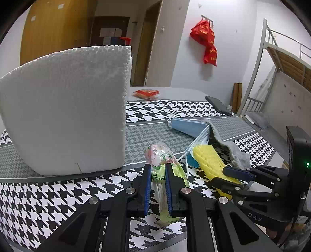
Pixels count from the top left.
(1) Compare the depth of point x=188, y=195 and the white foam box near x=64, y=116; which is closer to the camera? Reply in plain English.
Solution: Point x=188, y=195 is closer.
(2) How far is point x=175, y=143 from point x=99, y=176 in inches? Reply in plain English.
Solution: That's roughly 6.2 inches.
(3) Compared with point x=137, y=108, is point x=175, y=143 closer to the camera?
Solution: yes
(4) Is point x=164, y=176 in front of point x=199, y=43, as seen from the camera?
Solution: yes
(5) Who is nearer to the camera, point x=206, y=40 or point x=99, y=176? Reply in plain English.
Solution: Point x=99, y=176, I think.
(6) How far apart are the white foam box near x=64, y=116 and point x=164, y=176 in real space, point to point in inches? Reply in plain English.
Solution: Best guess: 4.5 inches.
